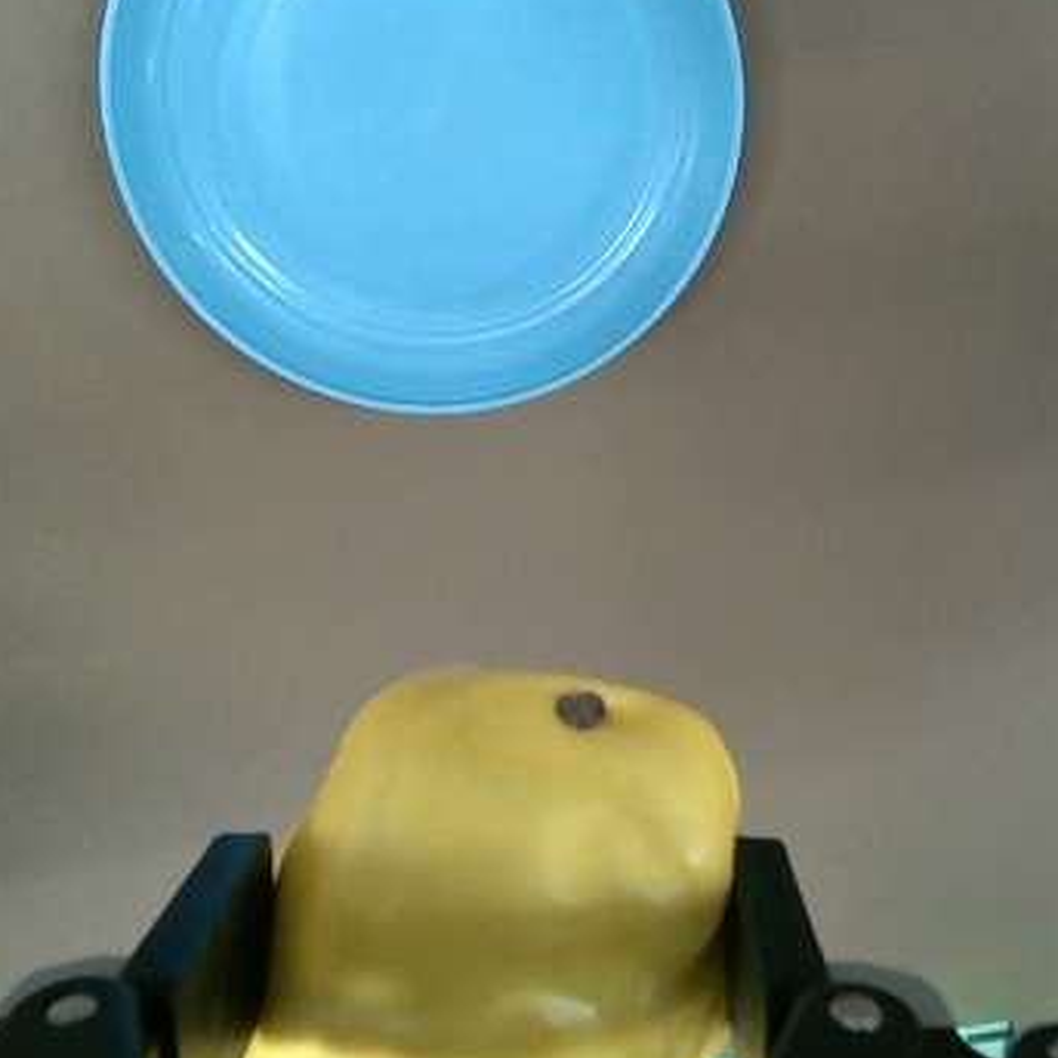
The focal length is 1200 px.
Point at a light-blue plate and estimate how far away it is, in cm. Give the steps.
Pixel: (424, 60)
Edges: (103, 89), (741, 89)
Apparent size = 741 − 103 = 638 px
True size ≈ 19.8 cm
Distance from the camera = focal length × true size / apparent size = 1200 × 19.8 / 638 = 37.2 cm
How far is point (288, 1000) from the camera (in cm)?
14.4
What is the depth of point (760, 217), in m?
0.417
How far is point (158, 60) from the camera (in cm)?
36.6
